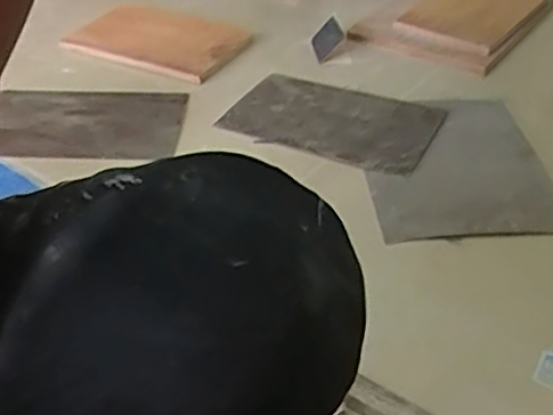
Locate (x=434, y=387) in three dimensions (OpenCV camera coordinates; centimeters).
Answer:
(20.5, 23.2, 88.4)

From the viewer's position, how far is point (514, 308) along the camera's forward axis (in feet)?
2.671

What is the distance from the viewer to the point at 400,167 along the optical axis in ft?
3.296

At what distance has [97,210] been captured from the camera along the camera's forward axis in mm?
263

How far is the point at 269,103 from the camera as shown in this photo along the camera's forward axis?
44.17 inches

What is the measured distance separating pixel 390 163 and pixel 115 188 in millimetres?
779

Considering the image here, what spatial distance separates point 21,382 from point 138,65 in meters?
1.093

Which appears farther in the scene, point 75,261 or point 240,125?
point 240,125

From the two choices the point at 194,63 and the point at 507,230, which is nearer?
the point at 507,230

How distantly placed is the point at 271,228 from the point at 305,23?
1.201 meters

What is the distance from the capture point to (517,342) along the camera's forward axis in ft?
2.684

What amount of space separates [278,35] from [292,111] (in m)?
0.353

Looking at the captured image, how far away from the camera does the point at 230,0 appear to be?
1560mm

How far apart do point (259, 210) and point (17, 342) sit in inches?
4.19

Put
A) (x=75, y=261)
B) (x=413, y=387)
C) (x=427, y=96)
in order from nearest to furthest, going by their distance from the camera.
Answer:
(x=75, y=261), (x=413, y=387), (x=427, y=96)

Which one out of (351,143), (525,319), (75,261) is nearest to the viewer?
(75,261)

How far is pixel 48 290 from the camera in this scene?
259 millimetres

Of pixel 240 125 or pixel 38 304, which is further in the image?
pixel 240 125

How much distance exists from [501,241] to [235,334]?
2.346 ft

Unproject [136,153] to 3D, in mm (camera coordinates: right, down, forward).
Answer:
(-216, -84, 1055)

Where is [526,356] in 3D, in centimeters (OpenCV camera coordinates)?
(29.4, 17.5, 80.6)

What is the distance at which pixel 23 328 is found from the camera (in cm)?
26.1

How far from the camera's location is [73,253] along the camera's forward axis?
0.257 meters
